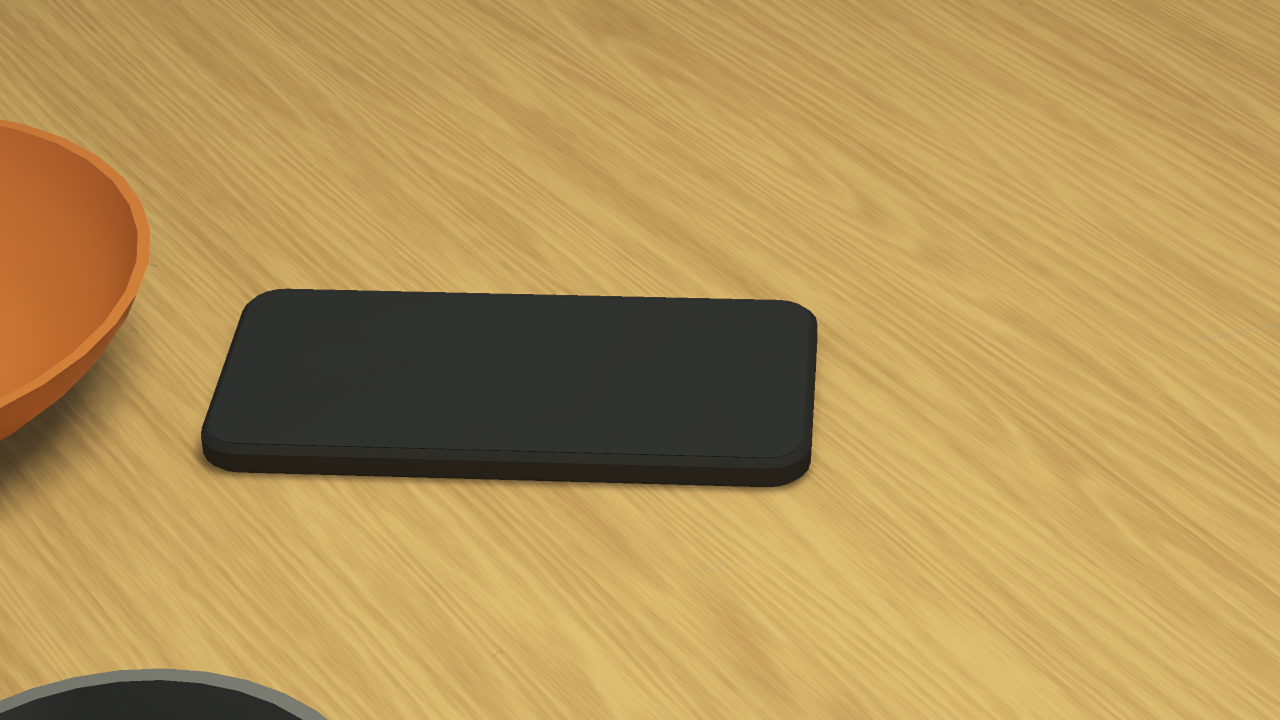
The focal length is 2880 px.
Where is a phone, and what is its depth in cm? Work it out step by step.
Location: (517, 388)
Edges: (219, 378), (814, 394)
Size in the image = sqrt((814 - 219)^2 + (394 - 378)^2) = 595 px
Actual size ≈ 14.3 cm
Depth = focal length * actual size / size in the image = 2880 * 14.3 / 595 = 69.2 cm
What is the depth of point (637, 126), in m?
0.81
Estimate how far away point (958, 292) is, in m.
0.73
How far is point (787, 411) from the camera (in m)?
0.68
